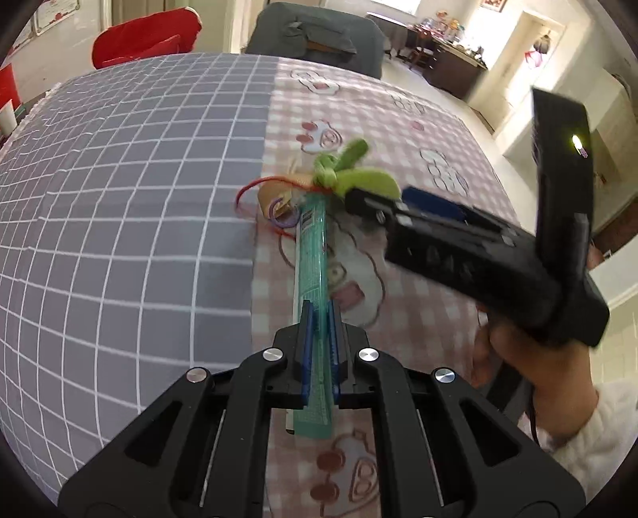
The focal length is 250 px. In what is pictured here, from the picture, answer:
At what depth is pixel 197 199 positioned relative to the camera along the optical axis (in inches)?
6.80

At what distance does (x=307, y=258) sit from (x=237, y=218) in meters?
0.06

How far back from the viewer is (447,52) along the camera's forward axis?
7.432ft

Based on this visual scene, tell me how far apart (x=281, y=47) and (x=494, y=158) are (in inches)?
94.95

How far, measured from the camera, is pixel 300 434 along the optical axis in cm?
11.1

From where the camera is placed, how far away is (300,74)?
32.2 centimetres

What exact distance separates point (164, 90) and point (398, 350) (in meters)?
0.41

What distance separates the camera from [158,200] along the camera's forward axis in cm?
16.4

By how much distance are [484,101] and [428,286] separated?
13.617 ft

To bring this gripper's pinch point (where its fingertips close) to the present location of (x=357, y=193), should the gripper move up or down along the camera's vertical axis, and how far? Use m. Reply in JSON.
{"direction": "up", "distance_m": 0.068}

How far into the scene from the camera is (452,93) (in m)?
2.83

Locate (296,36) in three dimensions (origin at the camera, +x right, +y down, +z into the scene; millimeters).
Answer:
(-90, -781, 666)

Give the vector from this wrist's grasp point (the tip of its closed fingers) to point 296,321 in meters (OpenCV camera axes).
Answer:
(-0.014, 0.010, 0.011)

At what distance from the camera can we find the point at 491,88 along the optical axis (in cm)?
243.6

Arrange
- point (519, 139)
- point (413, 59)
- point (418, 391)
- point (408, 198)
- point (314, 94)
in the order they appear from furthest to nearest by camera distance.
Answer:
point (413, 59) → point (519, 139) → point (314, 94) → point (408, 198) → point (418, 391)

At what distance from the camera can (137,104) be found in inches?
8.64

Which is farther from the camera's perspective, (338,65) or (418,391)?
(338,65)

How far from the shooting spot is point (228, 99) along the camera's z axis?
0.25 meters

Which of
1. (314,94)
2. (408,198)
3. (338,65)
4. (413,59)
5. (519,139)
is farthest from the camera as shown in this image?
(413,59)

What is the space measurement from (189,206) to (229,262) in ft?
0.19

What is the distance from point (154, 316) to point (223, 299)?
0.05m

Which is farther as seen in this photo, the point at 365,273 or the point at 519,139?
the point at 519,139

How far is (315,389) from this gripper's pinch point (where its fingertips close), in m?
0.04

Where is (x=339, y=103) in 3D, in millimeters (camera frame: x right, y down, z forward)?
(26, -190, 290)

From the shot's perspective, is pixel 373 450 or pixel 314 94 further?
pixel 314 94

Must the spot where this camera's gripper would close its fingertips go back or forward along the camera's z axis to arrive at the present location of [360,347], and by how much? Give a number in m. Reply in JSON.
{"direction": "back", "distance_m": 0.047}

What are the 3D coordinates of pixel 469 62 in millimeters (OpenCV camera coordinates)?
(2166, -2670, 2303)
